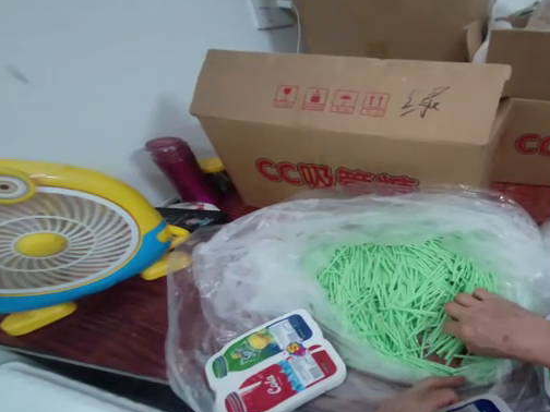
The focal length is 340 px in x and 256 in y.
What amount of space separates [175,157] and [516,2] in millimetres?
1077

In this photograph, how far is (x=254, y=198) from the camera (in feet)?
2.541

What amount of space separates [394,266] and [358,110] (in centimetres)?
30.5

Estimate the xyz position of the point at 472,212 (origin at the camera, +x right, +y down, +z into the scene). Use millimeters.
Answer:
(249, 10, 400)

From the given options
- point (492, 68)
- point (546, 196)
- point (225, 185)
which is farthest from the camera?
point (225, 185)

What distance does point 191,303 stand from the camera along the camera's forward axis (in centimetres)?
55.8

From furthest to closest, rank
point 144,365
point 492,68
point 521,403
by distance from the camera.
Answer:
point 144,365 → point 492,68 → point 521,403

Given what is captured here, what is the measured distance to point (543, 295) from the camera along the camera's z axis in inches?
12.46

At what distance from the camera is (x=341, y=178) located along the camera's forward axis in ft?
1.867

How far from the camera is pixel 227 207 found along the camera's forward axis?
87.8 cm

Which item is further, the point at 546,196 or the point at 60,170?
the point at 546,196

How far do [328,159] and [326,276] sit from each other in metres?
0.241

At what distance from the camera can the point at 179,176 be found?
78.8cm

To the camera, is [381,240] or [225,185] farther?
[225,185]

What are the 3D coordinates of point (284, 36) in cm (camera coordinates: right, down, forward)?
(3.4, -64.4, 107.6)

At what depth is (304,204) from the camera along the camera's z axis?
19.77 inches

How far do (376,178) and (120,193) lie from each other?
1.145 feet

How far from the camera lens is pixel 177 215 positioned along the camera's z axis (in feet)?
2.632

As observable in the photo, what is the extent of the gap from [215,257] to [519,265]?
393mm

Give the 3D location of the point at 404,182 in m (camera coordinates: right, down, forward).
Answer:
(0.188, -0.051, 0.500)

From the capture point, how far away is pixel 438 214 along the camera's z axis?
0.413 meters

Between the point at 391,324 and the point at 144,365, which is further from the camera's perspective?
the point at 144,365

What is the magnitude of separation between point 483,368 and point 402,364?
96 millimetres
